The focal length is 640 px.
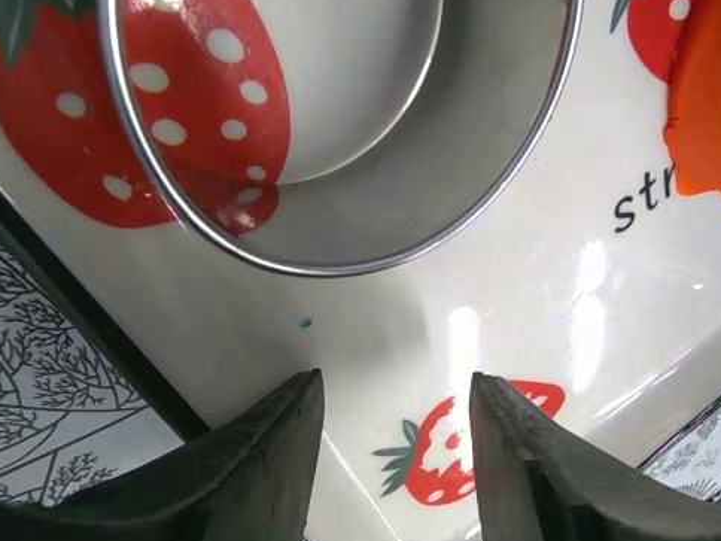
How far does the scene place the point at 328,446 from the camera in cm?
17.0

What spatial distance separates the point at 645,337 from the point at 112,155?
7.13 inches

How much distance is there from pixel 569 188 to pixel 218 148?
3.66 inches

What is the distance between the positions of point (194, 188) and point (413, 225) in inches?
1.71

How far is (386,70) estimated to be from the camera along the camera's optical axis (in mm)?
130

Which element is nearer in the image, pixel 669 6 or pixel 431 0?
pixel 431 0

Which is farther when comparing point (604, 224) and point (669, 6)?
point (604, 224)

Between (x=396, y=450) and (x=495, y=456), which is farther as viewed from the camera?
(x=396, y=450)

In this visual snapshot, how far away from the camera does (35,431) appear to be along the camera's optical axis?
0.128 meters

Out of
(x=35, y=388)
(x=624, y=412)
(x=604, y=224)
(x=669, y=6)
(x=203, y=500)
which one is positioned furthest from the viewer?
(x=624, y=412)

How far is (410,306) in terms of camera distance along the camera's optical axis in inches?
6.32

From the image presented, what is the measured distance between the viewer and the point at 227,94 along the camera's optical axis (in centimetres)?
11.8

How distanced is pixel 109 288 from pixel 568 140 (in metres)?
0.112

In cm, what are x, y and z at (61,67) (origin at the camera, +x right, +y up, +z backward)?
(-4.7, 3.2, -10.4)

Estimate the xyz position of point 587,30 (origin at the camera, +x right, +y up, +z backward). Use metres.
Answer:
(0.052, 0.055, -0.147)

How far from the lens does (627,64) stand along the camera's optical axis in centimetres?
15.7

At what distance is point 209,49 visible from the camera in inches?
4.43

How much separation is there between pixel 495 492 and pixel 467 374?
0.269 ft

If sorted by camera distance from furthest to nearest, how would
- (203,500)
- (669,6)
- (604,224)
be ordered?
(604,224), (669,6), (203,500)

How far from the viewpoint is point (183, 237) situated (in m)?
0.126

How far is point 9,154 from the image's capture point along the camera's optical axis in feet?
0.349

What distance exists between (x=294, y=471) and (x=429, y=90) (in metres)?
0.082

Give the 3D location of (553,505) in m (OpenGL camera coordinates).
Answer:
(0.022, -0.027, -0.070)
